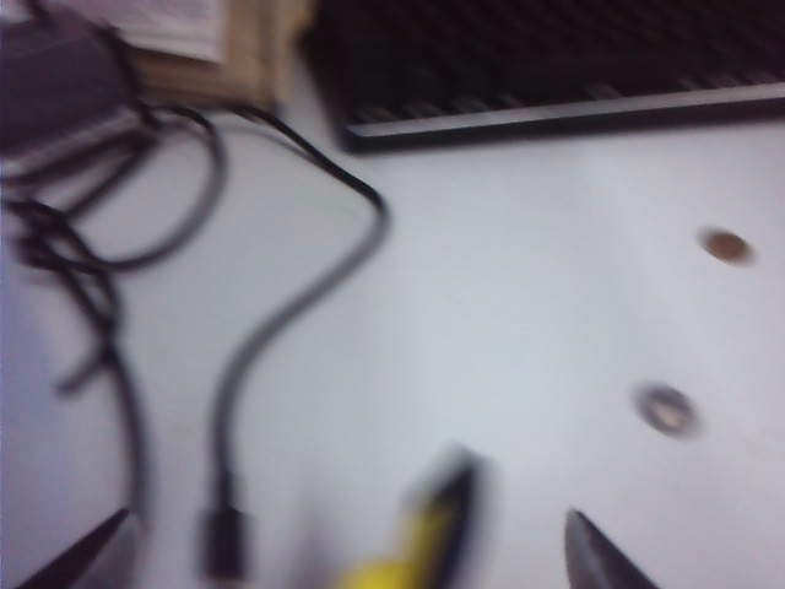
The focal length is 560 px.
Describe the blurred doll's position with the gripper's fingertips as the reference point: three values x, y, z in cm, camera axes x right, y forward, z up.
Answer:
(1.3, 0.0, -0.3)
Using the camera's axis convention (x right, y forward, z up), give the vector in cm that goes from the gripper's fingertips to the brown coin.
Answer:
(14.9, 14.7, 6.0)
